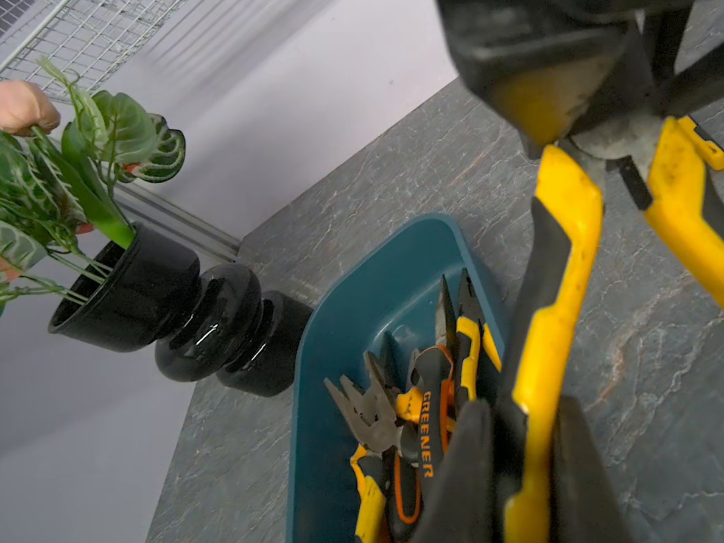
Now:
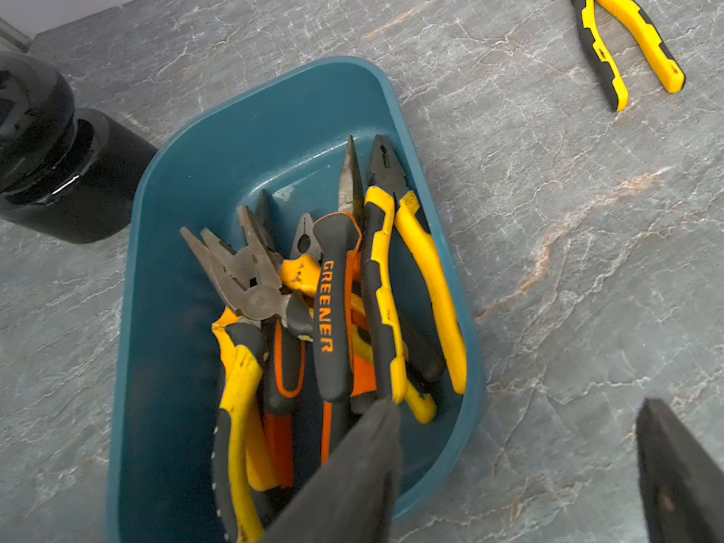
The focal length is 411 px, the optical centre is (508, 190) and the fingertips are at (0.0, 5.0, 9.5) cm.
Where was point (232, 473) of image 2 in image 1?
out of view
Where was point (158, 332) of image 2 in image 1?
[316, 468]
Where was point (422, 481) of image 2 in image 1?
out of view
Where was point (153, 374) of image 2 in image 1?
[314, 505]
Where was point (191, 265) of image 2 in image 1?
[334, 408]
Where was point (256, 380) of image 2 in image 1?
[381, 507]
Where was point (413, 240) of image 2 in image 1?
[498, 361]
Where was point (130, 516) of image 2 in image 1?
out of view
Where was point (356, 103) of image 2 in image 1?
[440, 248]
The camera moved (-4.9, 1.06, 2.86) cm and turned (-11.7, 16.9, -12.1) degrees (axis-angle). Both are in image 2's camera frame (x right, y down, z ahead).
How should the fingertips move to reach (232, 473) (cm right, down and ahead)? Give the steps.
In image 1: out of view, so can't triangulate
Estimated depth: about 17.3 cm
Right of the camera: about -11.7 cm
Down from the camera: about 11.2 cm
From the fingertips = (right, down, depth) - fingertips = (-11.7, 11.2, 17.3) - (0.0, 5.0, 9.5) = (-11.7, 6.2, 7.8) cm
Is that point where the fingertips would close? no
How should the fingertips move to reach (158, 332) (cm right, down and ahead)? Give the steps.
In image 1: (316, 468)
Lens distortion: small
Corrected for the turn = (316, 468) rotated by (11.7, -16.9, 12.1) degrees = (118, 343)
Disparity in x = 118 - 158 = -40 px
Pixels from centre = 118 - 508 = -390 px
Depth = (focal length * move right - pixels from centre * move ahead) / disparity = (411 * (-4.9) - (-390) * 2.86) / (-40) = (-2013.9 - (-1115.4)) / (-40) = -898.5 / (-40) = 22.5 cm
Right of the camera: about -19.3 cm
Down from the camera: about 7.3 cm
From the fingertips = (right, down, depth) - fingertips = (-19.3, 7.3, 22.5) - (0.0, 5.0, 9.5) = (-19.3, 2.3, 13.0) cm
Is that point where the fingertips would close? no
